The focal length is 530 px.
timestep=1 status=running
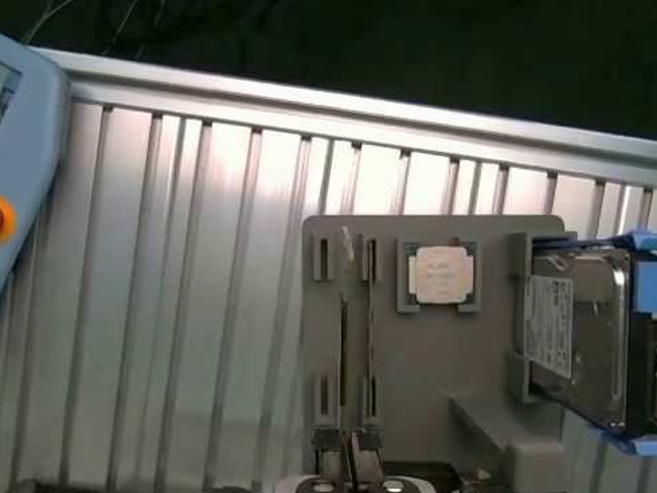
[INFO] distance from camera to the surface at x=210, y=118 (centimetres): 42.8
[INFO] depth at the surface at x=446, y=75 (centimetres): 125.2
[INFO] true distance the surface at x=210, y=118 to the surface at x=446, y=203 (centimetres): 20.1
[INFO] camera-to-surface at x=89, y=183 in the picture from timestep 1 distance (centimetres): 42.3
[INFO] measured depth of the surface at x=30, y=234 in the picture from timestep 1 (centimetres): 42.1
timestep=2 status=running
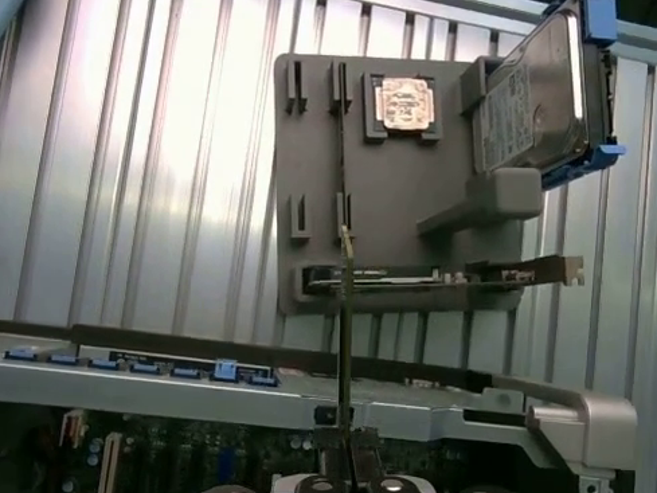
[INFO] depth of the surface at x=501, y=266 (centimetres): 40.8
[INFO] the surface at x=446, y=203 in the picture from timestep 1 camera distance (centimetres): 43.2
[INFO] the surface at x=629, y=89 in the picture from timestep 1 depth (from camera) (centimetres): 127.3
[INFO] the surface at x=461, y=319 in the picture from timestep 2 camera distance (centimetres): 45.2
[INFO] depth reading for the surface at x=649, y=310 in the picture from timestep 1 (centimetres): 27.0
